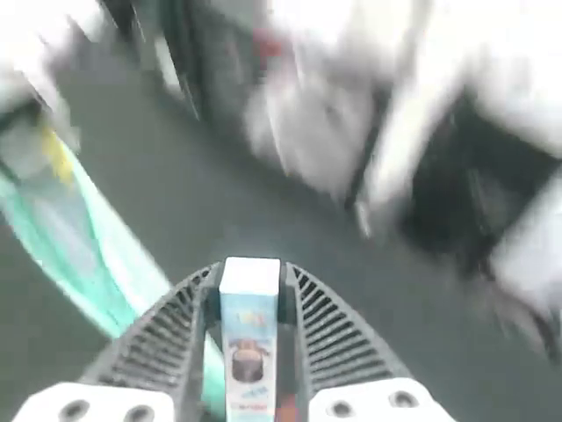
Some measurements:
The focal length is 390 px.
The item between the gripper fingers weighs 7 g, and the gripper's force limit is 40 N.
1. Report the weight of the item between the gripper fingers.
7 g
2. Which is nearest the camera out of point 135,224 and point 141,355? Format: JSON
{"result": "point 141,355"}
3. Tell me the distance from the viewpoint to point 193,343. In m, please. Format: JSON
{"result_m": 0.092}
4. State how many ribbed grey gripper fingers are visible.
Two
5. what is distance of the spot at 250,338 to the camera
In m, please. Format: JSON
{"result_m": 0.123}
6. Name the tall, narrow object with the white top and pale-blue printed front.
A small carton
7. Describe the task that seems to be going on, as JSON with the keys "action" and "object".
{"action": "gripping", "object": "small pale-blue box"}
